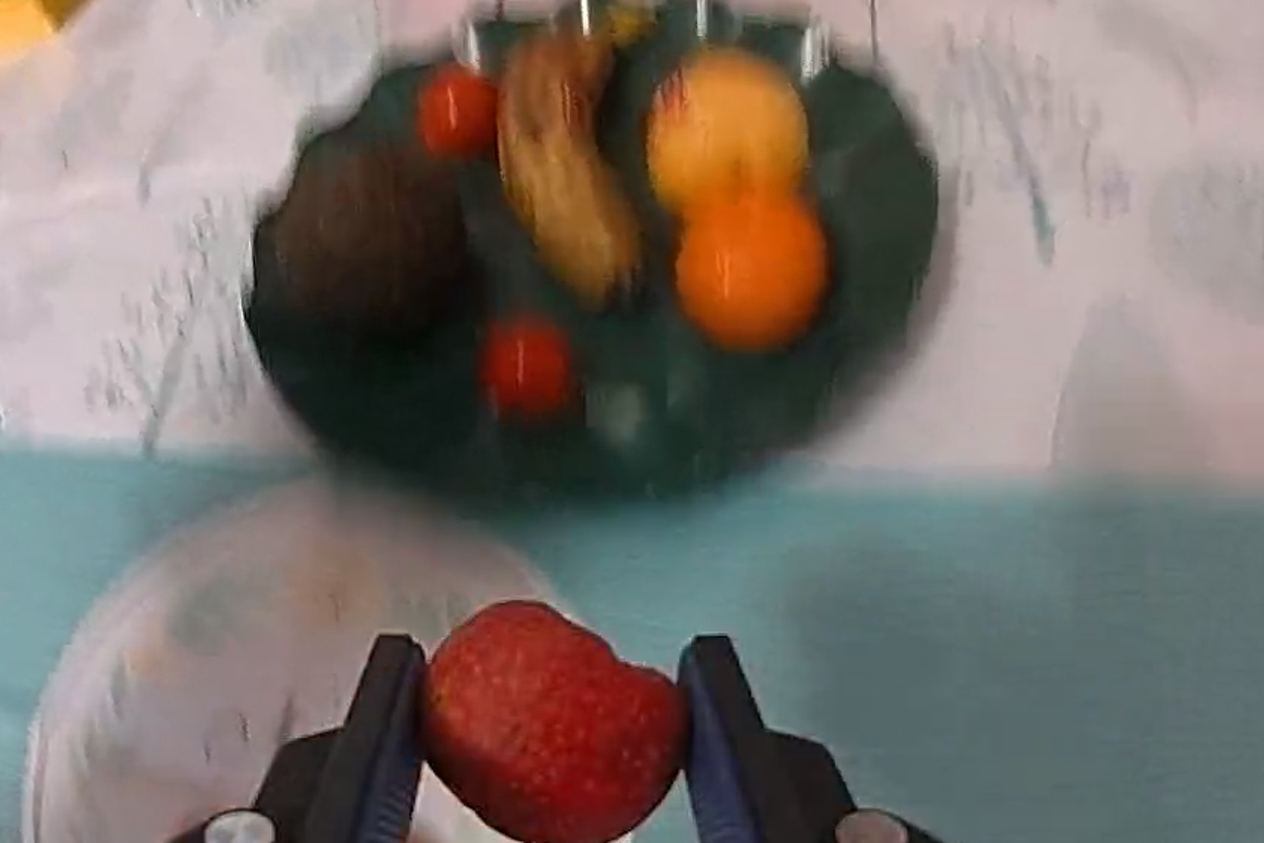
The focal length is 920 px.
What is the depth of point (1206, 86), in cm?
29.9
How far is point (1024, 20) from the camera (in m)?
0.339
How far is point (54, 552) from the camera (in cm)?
30.6
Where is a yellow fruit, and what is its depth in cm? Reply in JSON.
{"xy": [726, 123], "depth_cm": 27.0}
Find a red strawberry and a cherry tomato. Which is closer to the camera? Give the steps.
Red strawberry: pixel (560, 740), depth: about 10.5 cm
Cherry tomato: pixel (459, 104), depth: about 33.3 cm
Comparison: 10.5 < 33.3
Closer: red strawberry
